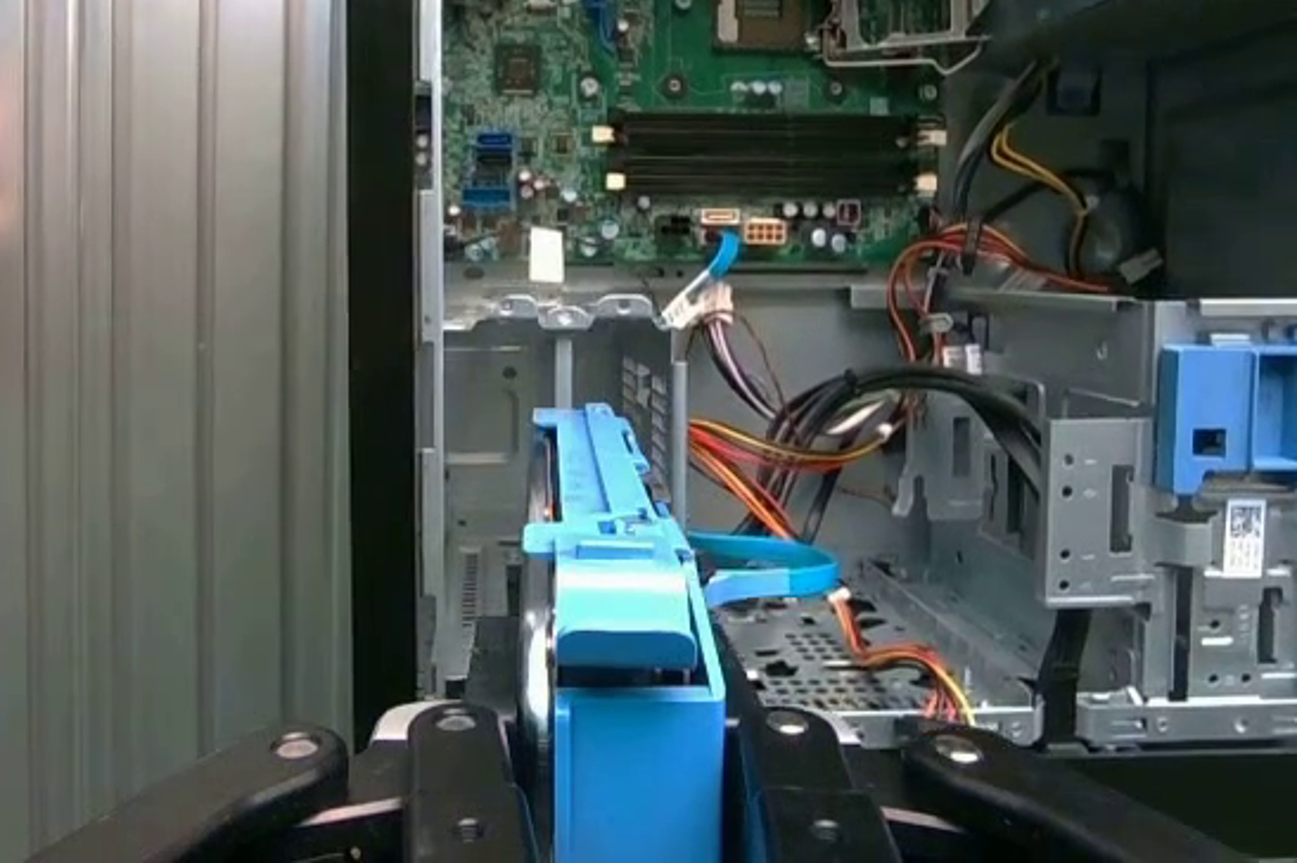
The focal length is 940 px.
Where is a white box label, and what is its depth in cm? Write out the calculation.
Pixel: (1246, 513)
Opposite edges: (1241, 578), (1246, 502)
Size in pixels = sqrt((1246 - 1241)**2 + (578 - 502)**2) = 76 px
Real size ~ 2.5 cm
Distance = focal length * real size / size in pixels = 940 * 2.5 / 76 = 30.9 cm
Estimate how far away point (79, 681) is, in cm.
44.2
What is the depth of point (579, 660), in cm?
11.3
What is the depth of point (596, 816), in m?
0.111
